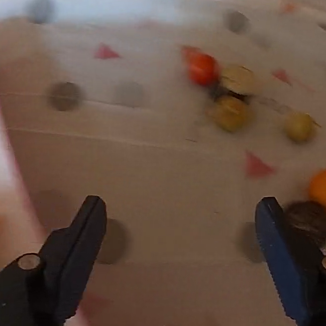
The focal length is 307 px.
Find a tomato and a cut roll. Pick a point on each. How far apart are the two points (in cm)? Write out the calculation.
Tomato: at (201, 68), depth ≈ 26.9 cm
Cut roll: at (238, 78), depth ≈ 26.6 cm
Offset in the image plane ≈ 3.4 cm
Depth offset = 26.9 − 26.6 = 0.3 cm
Straight-line distance = √(offset in the image plane² + depth offset²) = √(3.4² + 0.3²) = 3.4 cm
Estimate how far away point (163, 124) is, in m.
0.247
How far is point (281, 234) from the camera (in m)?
0.087
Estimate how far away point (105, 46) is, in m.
0.285
